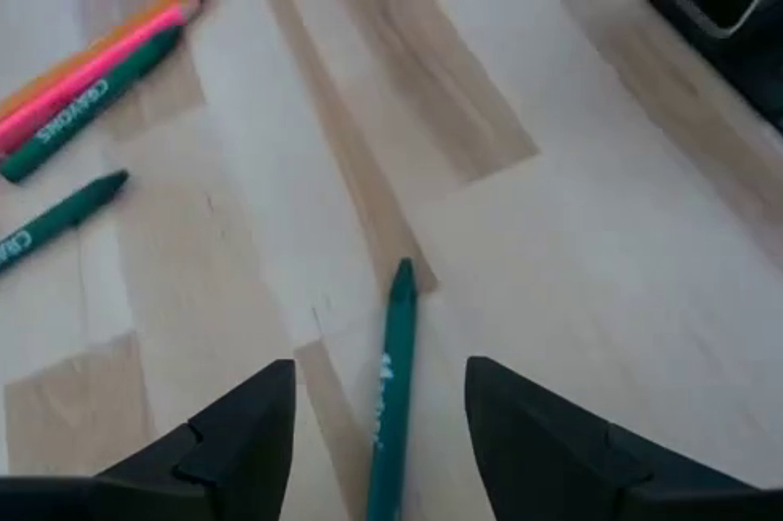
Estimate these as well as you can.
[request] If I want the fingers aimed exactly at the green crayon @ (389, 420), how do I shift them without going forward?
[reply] right 0.3 cm; down 1.7 cm
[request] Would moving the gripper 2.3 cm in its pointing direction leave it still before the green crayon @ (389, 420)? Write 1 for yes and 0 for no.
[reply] 0
